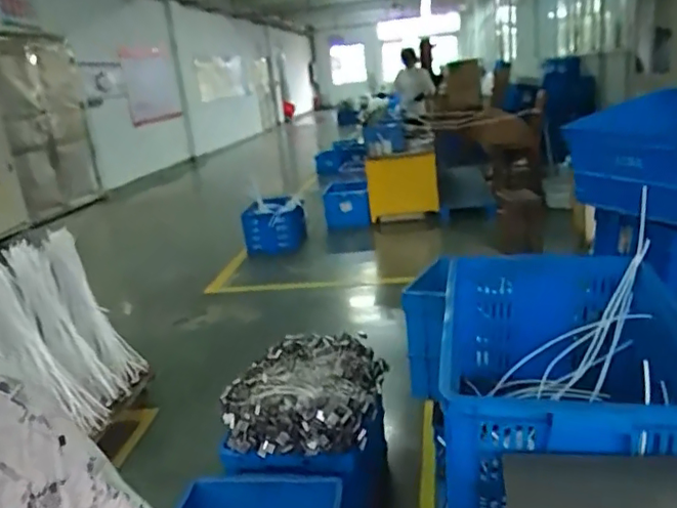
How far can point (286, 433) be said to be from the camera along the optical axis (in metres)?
1.666

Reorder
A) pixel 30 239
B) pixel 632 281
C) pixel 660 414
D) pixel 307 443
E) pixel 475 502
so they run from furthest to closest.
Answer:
1. pixel 30 239
2. pixel 307 443
3. pixel 632 281
4. pixel 475 502
5. pixel 660 414

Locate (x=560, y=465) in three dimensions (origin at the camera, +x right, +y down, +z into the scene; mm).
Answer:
(328, 313, 874)

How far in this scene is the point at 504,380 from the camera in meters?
1.638

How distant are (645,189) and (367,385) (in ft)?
3.438

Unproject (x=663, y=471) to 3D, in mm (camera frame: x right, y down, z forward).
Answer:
(459, 308, 836)

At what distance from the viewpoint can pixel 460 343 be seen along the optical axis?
1.709 metres

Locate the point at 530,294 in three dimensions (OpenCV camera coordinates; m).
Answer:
(0.499, 0.106, 1.540)

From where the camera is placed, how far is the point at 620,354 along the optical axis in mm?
1470

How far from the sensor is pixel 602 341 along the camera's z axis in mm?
1509

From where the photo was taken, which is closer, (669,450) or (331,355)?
(669,450)

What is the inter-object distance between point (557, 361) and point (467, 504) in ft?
2.180

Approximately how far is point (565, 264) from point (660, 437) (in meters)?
0.680

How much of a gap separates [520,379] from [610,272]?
37.5cm

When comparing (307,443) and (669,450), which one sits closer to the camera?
(669,450)

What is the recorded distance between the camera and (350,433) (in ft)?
5.574

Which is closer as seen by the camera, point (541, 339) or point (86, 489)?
point (86, 489)

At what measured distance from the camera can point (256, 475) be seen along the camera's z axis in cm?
171.6

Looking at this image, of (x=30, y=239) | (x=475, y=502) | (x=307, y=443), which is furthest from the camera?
(x=30, y=239)

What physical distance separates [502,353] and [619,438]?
752mm

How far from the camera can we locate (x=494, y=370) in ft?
5.411

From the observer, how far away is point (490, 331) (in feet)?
5.386

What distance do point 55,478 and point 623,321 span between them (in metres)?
1.462
